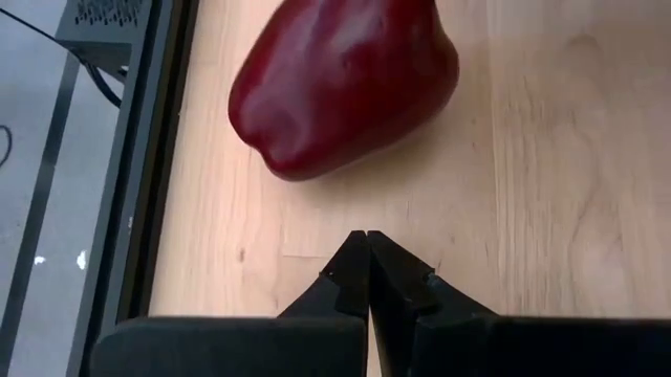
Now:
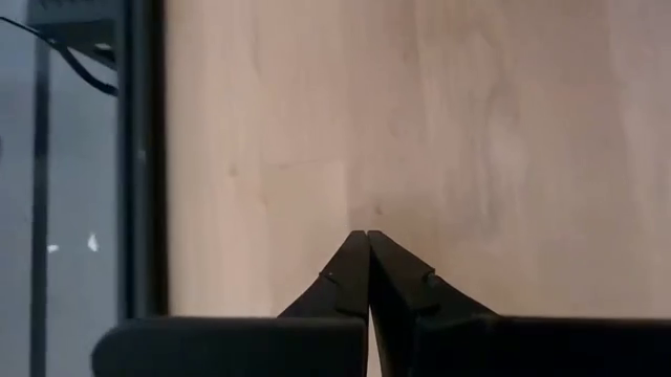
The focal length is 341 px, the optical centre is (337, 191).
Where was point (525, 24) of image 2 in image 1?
[632, 122]
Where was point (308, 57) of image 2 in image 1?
hidden
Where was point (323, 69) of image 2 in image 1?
hidden
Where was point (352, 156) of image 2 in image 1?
hidden
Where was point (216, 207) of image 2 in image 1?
[212, 298]
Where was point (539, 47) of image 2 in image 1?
[650, 153]
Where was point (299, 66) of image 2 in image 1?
hidden
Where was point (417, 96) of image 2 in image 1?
[487, 194]
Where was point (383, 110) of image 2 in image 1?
[441, 205]
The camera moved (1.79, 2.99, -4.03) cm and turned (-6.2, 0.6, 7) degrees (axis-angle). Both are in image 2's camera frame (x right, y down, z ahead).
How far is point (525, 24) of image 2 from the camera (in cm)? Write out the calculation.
In image 1: (632, 122)
Lens distortion: small
Without the rotation = (632, 122) rotated by (6.2, -0.6, -7) degrees = (623, 47)
Parallax in x = 623 - 525 = 98 px
Pixels from centre = 623 - 337 = 286 px
Depth = (focal length * move right - pixels from centre * move ahead) / parallax = (341 * 1.79 - 286 * (-4.03)) / 98 = (610.39 - (-1152.58)) / 98 = 1762.97 / 98 = 18.0 cm
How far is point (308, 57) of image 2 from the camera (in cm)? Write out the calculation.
In image 1: hidden, so can't triangulate
Estimated depth ~ 20.0 cm
